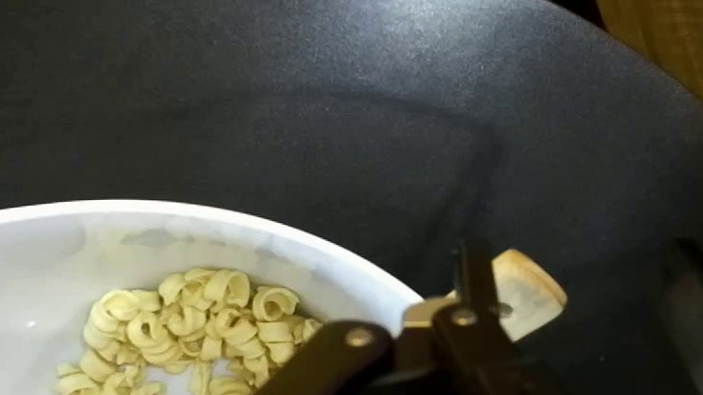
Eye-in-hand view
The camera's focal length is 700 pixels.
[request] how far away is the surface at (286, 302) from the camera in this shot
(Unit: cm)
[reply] 35.8 cm
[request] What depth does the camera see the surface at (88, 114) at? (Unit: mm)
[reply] 391 mm
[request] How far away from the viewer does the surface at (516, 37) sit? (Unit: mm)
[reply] 399 mm
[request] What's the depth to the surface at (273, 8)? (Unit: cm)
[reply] 39.1 cm
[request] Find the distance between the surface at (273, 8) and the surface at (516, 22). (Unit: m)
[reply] 0.136 m
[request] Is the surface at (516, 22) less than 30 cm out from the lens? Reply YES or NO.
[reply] NO
